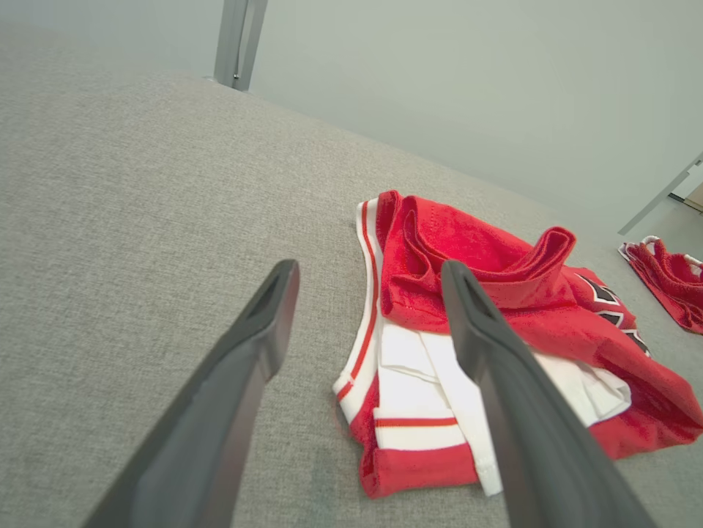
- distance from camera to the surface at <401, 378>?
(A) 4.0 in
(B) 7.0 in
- (B) 7.0 in
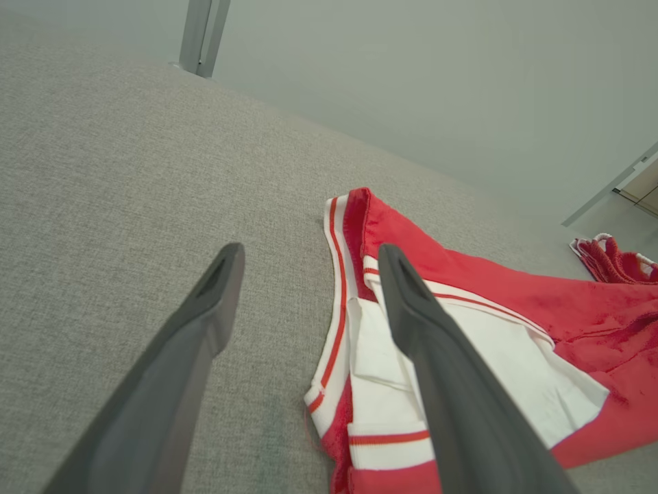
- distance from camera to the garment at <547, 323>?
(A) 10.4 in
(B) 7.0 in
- (A) 10.4 in
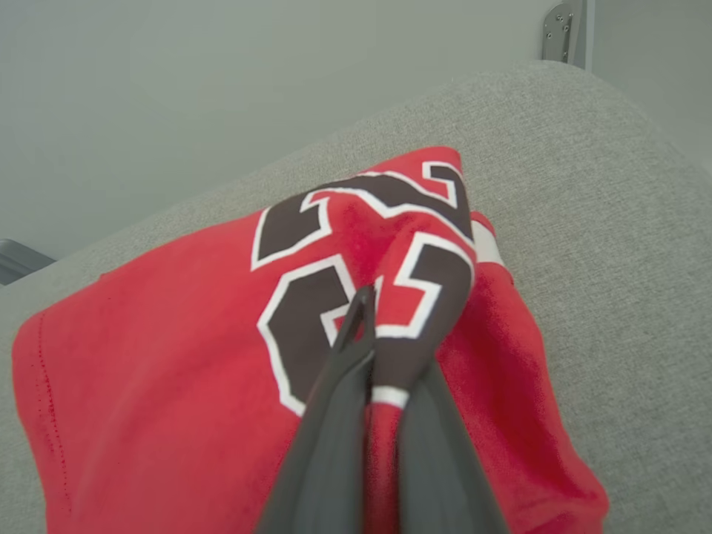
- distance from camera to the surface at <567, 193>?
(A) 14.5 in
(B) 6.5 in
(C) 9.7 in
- (B) 6.5 in
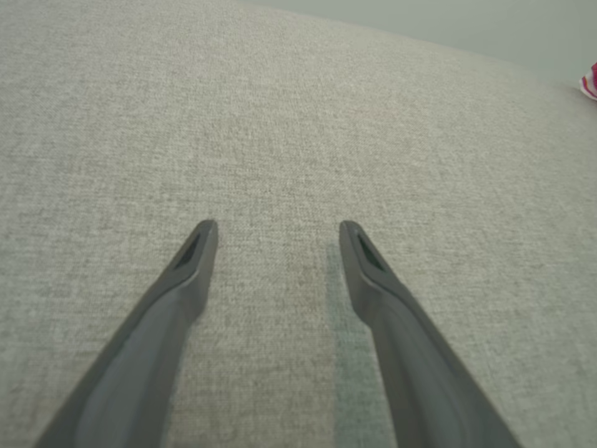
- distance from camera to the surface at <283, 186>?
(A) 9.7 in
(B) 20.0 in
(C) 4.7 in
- (C) 4.7 in
